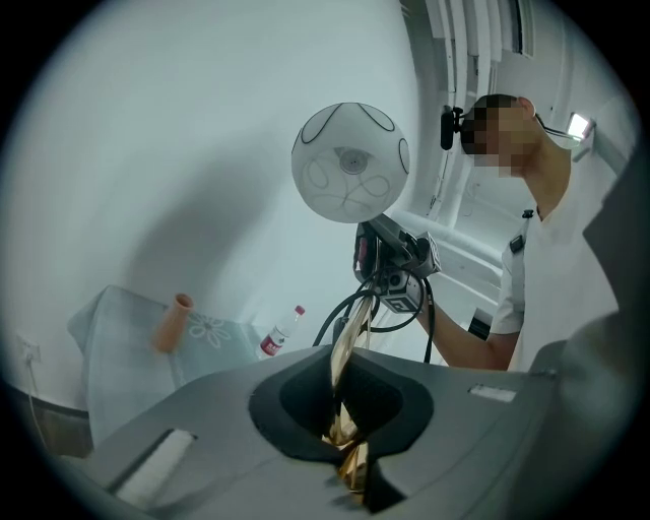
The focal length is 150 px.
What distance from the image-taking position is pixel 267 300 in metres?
0.61

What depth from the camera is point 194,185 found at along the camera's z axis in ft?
0.88

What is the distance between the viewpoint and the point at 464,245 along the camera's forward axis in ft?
3.16

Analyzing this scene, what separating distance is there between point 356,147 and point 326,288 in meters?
0.88

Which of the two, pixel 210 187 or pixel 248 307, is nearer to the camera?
pixel 210 187

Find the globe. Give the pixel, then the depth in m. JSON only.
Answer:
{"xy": [350, 164], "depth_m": 0.135}

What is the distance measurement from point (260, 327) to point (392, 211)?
4.515ft

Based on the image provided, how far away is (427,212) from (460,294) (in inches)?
39.30

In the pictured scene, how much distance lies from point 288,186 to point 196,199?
28.2cm

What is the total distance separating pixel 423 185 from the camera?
5.573 feet

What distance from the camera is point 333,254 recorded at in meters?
0.86

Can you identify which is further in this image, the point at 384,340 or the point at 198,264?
the point at 384,340

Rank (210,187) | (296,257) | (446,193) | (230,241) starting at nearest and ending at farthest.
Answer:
(210,187) < (230,241) < (296,257) < (446,193)

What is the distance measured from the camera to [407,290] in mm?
215

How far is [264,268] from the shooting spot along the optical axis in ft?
1.76

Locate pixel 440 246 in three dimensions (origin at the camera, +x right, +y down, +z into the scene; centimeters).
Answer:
(91.3, -11.7, 110.1)

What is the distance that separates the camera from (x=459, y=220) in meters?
1.44

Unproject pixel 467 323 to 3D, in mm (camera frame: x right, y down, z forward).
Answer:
(1337, 610, 1122)
